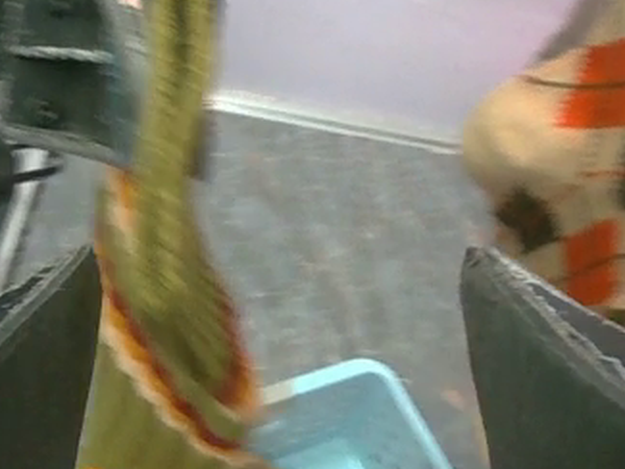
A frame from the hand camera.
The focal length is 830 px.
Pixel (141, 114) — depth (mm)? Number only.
167
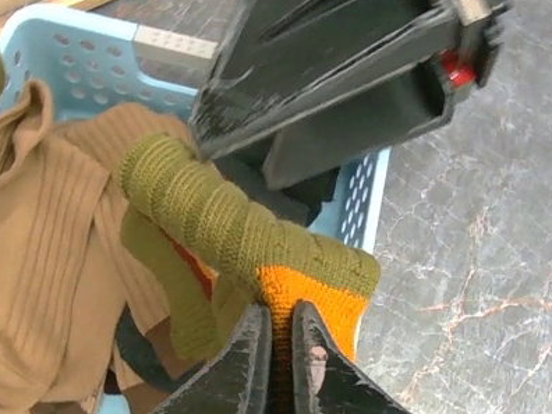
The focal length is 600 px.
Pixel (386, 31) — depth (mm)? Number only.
160
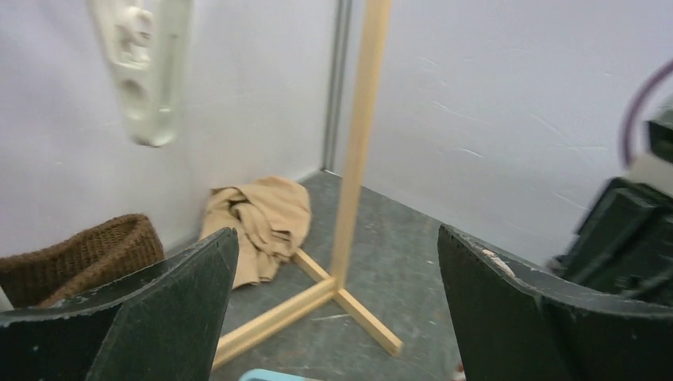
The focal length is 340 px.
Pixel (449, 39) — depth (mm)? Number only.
675
